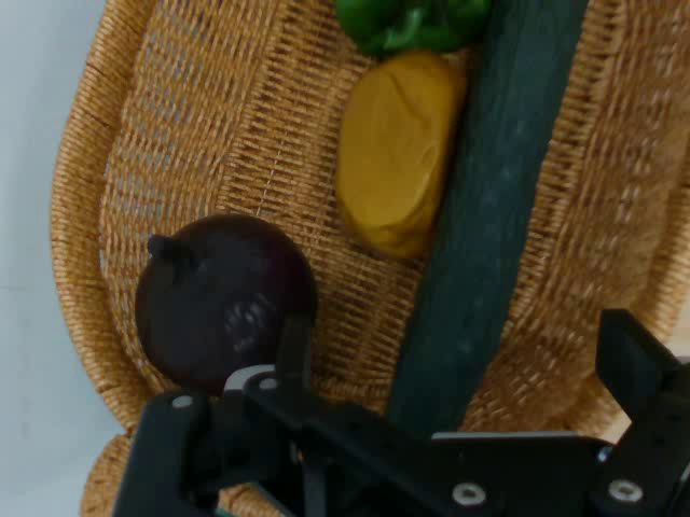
Depth to the spot at pixel [18, 285], please. Answer in centimetres.
38.6 centimetres.
what depth is the yellow vegetable at pixel [397, 150] at
Answer in centimetres.
26.4 centimetres.
Locate the long dark green cucumber with one point.
[492, 215]
Does this frame include the basket? (yes/no)
Yes.
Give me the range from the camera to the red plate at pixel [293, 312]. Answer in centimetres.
There isn't a red plate in this view.
Please estimate how far the spot at pixel [76, 323] lies from the green pepper at pixel [410, 22]. Answer in centimetres.
19.3 centimetres.
I'd like to know the distance between the spot at pixel [19, 180] and the spot at pixel [560, 438]. Answer in centimetres.
37.0 centimetres.
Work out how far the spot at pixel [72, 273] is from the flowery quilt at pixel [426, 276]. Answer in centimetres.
The camera can't see the flowery quilt from here.
